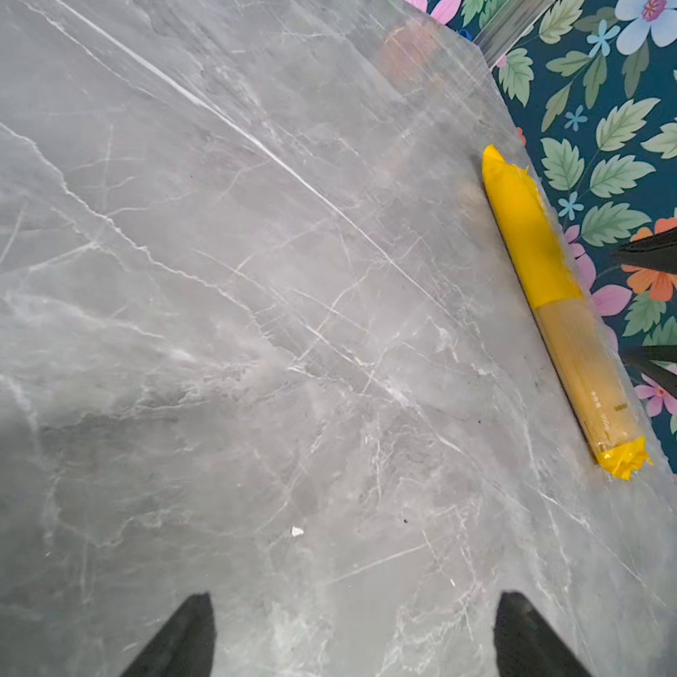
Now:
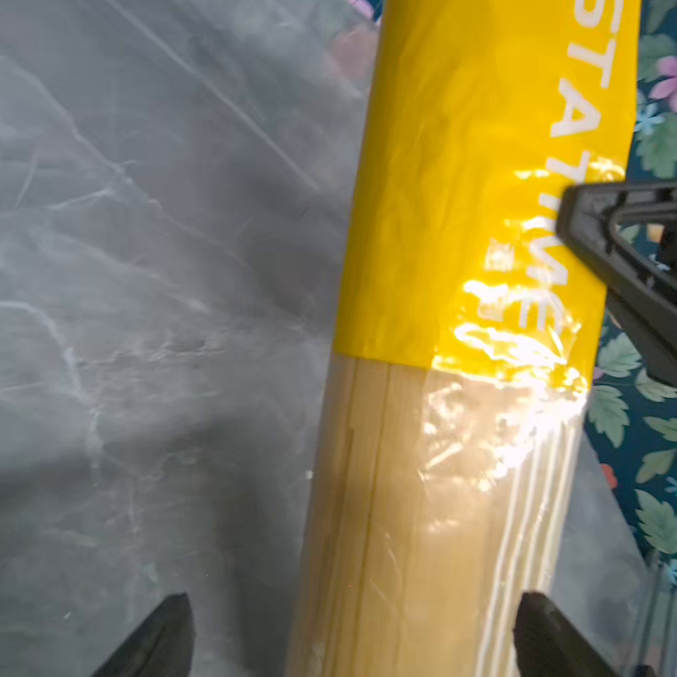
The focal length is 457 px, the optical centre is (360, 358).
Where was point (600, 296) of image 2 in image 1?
moved
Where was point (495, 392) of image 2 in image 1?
moved
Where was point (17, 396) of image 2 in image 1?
out of view
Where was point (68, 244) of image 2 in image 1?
[45, 304]
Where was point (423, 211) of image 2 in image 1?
moved
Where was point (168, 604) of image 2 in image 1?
on the gripper
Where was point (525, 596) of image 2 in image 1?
on the gripper
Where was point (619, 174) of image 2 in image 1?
moved
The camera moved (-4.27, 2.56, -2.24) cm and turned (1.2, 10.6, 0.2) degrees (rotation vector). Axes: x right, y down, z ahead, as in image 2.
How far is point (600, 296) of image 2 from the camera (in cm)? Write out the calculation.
Match in image 1: it moved, so can't triangulate
Depth by eye: about 14.0 cm
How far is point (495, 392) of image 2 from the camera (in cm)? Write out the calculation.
Match in image 1: it moved, so can't triangulate
Depth by eye: about 12.6 cm
